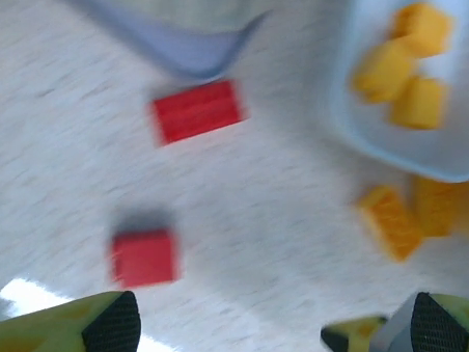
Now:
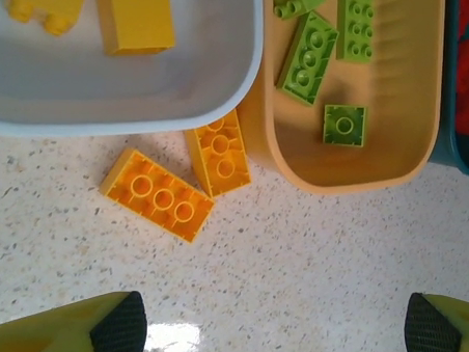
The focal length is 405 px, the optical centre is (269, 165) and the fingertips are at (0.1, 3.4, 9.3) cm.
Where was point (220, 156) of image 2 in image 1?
[435, 211]
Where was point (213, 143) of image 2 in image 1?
[434, 200]
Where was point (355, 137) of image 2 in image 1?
out of view
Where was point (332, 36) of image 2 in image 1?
out of view
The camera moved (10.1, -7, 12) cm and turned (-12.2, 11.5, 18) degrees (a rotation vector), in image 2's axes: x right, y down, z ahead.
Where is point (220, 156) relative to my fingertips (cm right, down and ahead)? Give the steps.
In image 1: (435, 211)
Lens distortion: small
Corrected for the turn = (435, 211) rotated by (12.2, -11.5, -18) degrees = (341, 87)
Shift in x = 341 - 220 = 121 px
Pixels from centre = 341 - 269 = 72 px
Depth = (focal length × move right - pixels from centre × move ahead) / shift = (405 × 10.1 - 72 × 12) / 121 = (4090.5 - 864) / 121 = 3226.5 / 121 = 26.7 cm
Right of the camera = (x - centre x) × depth / focal length = (220 - 269) × 26.7 / 405 = -3.2 cm
Down from the camera = (y - centre y) × depth / focal length = (156 - 165) × 26.7 / 405 = -0.6 cm
Offset = (right, down, depth) - fingertips = (-3.2, -0.6, 26.7) - (0.1, 3.4, 9.3) = (-3.3, -4.0, 17.4) cm
Between the fingers? no
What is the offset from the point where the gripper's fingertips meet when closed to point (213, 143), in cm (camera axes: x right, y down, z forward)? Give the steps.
In image 1: (434, 200)
Lens distortion: small
Corrected for the turn = (434, 200) rotated by (12.2, -11.5, -18) degrees = (337, 77)
Shift in x = 337 - 213 = 124 px
Pixels from centre = 337 - 269 = 68 px
Depth = (focal length × move right - pixels from centre × move ahead) / shift = (405 × 10.1 - 68 × 12) / 124 = (4090.5 - 816) / 124 = 3274.5 / 124 = 26.4 cm
Right of the camera = (x - centre x) × depth / focal length = (213 - 269) × 26.4 / 405 = -3.7 cm
Down from the camera = (y - centre y) × depth / focal length = (143 - 165) × 26.4 / 405 = -1.4 cm
Offset = (right, down, depth) - fingertips = (-3.7, -1.4, 26.4) - (0.1, 3.4, 9.3) = (-3.8, -4.8, 17.1) cm
Between the fingers? no
